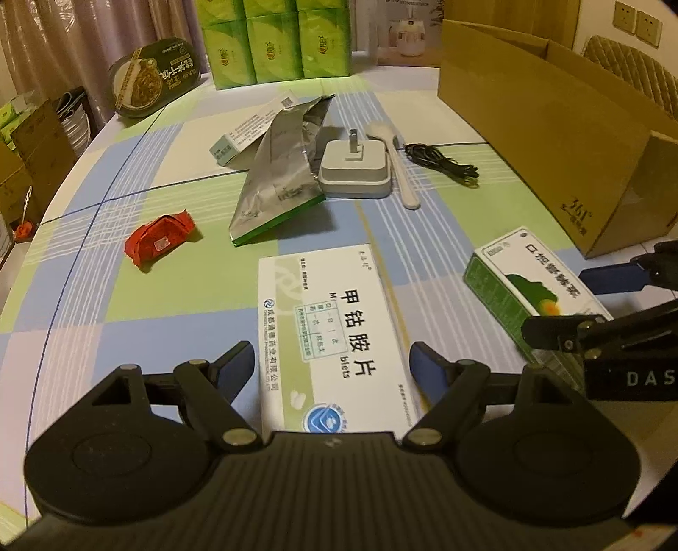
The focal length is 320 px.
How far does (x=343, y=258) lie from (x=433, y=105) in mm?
337

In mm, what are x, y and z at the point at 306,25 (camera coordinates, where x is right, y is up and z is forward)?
(-44, 395, 397)

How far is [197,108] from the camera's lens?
436 millimetres

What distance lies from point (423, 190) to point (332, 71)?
0.341 metres

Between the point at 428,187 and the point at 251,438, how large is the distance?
265 millimetres

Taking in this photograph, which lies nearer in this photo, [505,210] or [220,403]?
[220,403]

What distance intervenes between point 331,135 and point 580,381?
0.335 metres

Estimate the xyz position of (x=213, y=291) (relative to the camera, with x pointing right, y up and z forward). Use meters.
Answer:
(-0.085, -0.015, 0.212)

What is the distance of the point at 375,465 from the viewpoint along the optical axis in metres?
0.053

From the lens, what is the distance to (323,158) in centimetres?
26.4

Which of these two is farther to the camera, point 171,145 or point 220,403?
point 171,145

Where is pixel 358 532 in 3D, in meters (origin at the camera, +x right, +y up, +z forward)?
(0.004, -0.041, 0.037)

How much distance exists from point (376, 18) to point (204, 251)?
520 millimetres

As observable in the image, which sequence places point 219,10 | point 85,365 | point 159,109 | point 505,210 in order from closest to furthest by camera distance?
point 85,365
point 505,210
point 219,10
point 159,109

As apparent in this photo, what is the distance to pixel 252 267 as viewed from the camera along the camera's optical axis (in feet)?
0.739

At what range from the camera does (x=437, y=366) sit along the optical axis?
112 millimetres

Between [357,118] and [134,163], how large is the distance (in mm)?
300

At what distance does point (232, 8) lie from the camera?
0.359 m

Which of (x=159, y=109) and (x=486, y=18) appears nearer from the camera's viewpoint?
(x=159, y=109)

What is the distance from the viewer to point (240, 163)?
1.000ft

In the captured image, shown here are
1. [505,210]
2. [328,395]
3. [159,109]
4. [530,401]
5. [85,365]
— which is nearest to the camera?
[530,401]

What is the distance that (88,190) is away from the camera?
31.8 cm

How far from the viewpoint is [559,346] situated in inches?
4.98
